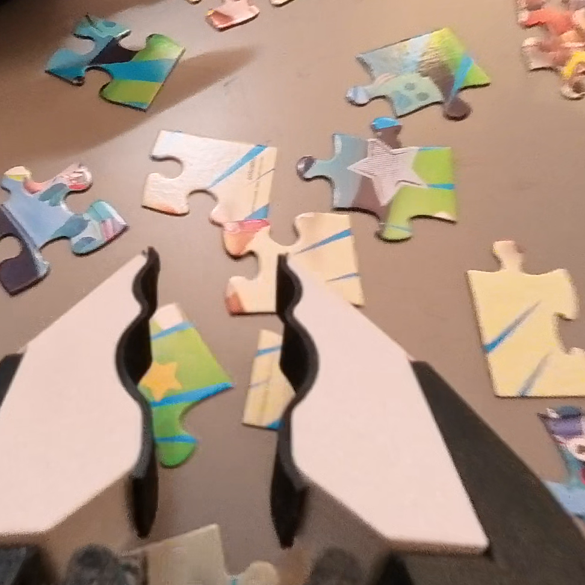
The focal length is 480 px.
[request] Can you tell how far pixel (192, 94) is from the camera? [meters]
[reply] 0.244 meters
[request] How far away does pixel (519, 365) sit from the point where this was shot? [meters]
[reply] 0.221 meters
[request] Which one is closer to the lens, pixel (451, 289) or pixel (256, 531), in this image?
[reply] pixel (256, 531)
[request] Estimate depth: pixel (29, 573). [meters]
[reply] 0.055 meters
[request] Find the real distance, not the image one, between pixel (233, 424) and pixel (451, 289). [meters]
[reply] 0.114 meters
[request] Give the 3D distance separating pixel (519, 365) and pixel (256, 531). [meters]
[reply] 0.129 meters
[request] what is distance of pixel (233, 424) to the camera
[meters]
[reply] 0.188 meters
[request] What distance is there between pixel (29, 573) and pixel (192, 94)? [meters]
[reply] 0.234 meters
